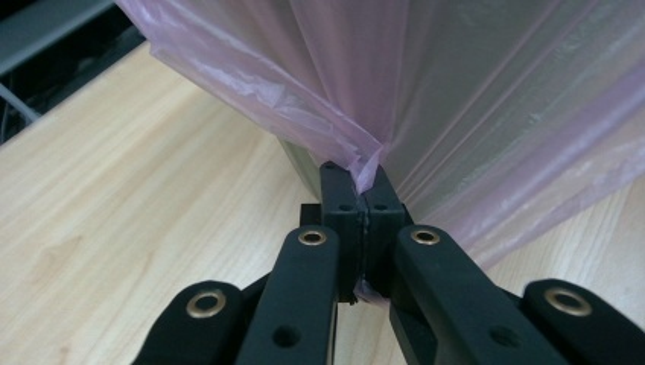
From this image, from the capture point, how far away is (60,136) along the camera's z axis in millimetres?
311

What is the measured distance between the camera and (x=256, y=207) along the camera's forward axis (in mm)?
215

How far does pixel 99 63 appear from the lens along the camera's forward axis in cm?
178.6

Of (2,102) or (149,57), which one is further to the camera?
(2,102)

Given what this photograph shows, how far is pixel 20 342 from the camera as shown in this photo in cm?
19.0

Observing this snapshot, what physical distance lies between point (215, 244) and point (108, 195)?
4.34 inches

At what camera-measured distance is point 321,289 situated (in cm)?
6.0

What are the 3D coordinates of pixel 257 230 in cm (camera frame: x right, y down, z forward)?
(-4.0, 3.0, 20.5)

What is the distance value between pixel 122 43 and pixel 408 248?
229.1 cm

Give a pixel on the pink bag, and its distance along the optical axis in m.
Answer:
(365, 163), 0.112 m

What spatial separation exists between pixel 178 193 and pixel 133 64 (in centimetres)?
22.2

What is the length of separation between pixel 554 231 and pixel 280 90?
0.519ft

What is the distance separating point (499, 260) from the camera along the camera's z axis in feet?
0.547

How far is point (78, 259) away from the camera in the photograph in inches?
8.64

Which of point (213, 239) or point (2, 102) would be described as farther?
point (2, 102)

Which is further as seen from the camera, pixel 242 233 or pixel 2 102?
pixel 2 102

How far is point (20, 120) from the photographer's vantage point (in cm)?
152.8

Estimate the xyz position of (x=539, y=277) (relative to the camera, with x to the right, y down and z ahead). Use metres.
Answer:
(0.106, 0.046, 0.160)
